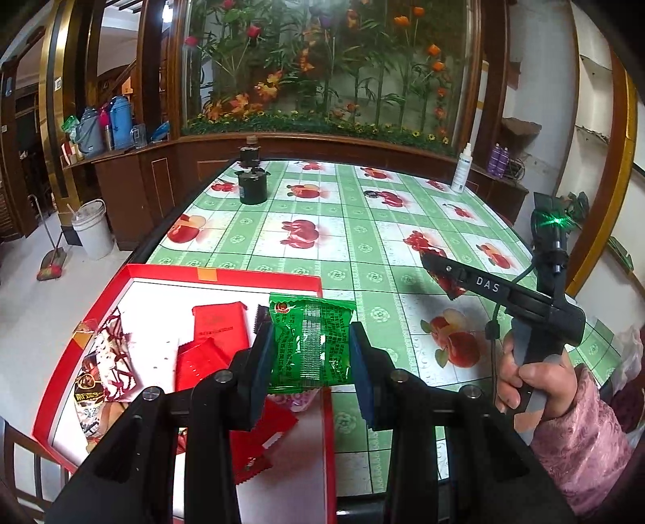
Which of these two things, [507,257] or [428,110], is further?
[428,110]

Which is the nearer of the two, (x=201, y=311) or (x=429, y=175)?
(x=201, y=311)

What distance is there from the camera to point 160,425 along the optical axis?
0.051m

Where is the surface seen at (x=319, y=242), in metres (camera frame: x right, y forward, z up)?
(0.015, 0.390, 0.034)

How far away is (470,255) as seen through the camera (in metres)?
0.403

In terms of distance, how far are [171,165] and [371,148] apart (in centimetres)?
120.7

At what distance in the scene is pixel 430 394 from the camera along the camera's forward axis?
63mm

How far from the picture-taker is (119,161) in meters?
1.089

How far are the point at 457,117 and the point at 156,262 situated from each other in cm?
176.1

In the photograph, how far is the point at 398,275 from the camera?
342 mm

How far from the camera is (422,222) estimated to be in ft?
1.594

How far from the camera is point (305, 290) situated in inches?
11.43

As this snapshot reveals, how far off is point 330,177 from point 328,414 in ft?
1.958

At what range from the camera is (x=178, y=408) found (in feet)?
0.205

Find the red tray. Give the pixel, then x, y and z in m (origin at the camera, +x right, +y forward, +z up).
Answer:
(225, 275), at (-0.100, 0.282, -0.013)

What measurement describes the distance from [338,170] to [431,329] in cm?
56.3

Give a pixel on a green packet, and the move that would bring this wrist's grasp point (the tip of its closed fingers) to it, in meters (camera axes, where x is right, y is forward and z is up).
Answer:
(310,346), offset (0.000, -0.015, -0.005)

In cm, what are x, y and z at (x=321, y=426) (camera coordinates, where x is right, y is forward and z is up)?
(0.8, 17.0, -13.1)

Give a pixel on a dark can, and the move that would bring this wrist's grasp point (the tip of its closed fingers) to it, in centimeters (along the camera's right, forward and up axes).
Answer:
(253, 187), offset (-11.1, 33.0, 18.5)

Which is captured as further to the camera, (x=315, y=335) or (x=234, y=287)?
(x=234, y=287)
